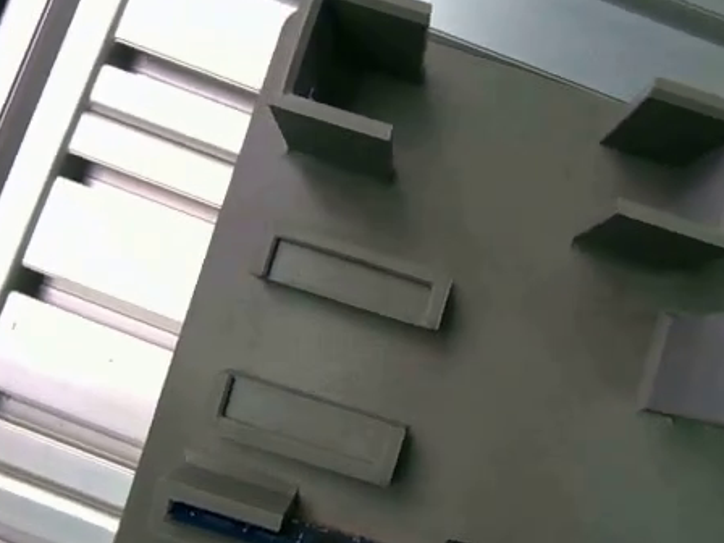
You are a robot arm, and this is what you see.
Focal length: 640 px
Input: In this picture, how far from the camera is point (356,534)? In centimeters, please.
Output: Close to 19 centimeters.
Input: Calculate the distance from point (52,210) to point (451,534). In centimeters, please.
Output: Close to 16 centimeters.
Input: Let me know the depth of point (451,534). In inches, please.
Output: Roughly 7 inches from the viewpoint.
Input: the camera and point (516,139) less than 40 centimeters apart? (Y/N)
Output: Y
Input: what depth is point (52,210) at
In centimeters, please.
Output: Estimated at 21 centimeters.
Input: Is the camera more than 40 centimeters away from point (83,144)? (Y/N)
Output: N
